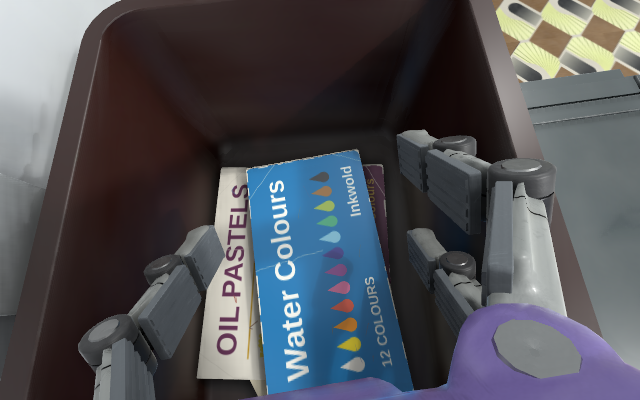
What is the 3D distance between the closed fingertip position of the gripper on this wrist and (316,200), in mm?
69

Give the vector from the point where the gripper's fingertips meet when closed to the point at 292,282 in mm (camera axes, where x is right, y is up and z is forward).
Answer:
(-14, -40, 50)

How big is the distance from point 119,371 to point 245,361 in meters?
0.134

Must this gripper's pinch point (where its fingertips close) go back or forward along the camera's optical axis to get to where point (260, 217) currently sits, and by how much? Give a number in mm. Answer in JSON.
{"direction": "forward", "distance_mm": 66}

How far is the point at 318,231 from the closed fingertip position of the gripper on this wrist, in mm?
60

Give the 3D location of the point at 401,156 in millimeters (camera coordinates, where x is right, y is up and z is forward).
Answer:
(39, 21, 140)

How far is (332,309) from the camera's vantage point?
0.622 ft

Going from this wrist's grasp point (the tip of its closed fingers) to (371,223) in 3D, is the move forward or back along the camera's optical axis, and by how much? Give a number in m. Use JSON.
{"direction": "forward", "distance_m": 0.059}

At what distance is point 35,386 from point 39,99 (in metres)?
0.164

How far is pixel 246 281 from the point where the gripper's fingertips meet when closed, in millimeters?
91

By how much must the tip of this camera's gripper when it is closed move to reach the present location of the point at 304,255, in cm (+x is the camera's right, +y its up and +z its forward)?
(-0.6, -2.2, 5.5)

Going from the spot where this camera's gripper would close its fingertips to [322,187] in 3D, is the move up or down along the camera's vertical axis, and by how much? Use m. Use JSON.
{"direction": "up", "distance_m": 0.026}

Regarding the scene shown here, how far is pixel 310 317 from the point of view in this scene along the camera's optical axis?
0.620 feet

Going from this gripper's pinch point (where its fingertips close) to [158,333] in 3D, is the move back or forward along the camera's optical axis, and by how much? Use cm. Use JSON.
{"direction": "back", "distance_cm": 4.8}

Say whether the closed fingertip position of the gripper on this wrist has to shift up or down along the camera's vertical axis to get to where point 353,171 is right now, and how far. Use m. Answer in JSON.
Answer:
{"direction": "up", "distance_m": 0.038}

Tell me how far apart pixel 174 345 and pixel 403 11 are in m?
0.198

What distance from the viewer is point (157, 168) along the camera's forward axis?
18.2 centimetres

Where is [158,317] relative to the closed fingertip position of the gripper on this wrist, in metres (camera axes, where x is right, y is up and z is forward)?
(-0.050, -0.024, -0.047)

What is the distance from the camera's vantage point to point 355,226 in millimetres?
205

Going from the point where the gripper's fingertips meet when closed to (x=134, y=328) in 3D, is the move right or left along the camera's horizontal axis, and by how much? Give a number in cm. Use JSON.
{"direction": "left", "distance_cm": 5.6}
